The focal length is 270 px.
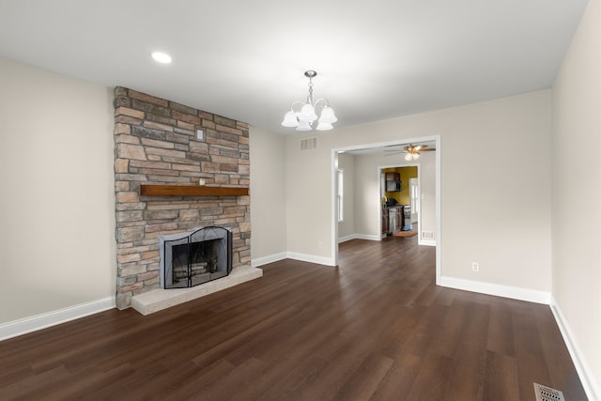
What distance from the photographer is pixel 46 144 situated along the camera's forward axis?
283 cm

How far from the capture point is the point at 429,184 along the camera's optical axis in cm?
732

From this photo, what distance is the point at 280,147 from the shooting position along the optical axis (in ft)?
18.8

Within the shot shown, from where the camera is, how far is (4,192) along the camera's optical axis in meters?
2.59

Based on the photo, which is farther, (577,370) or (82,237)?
(82,237)

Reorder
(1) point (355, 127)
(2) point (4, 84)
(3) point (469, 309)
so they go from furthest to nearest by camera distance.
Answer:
(1) point (355, 127) > (3) point (469, 309) > (2) point (4, 84)

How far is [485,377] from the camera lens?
79.7 inches

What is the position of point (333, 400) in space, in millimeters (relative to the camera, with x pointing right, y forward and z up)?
(220, 1799, -1320)

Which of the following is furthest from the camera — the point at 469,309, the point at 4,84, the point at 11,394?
the point at 469,309

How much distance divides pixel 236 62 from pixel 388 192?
8.79m

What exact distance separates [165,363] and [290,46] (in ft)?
9.33

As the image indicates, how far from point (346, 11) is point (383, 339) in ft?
9.01

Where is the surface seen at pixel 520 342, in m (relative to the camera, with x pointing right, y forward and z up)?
(2.01, 2.49, -1.30)

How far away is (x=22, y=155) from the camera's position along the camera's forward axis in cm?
269

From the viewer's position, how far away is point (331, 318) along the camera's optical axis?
301cm

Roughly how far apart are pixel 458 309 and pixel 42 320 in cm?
453

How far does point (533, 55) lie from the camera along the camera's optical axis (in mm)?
2506

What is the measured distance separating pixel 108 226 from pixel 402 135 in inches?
169

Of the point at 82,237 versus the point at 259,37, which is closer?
the point at 259,37

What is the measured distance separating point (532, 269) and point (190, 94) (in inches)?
190

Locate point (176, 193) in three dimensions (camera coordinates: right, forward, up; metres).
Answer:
(-1.63, 3.57, 0.09)

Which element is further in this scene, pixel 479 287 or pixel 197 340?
pixel 479 287

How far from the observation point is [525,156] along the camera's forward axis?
341 centimetres
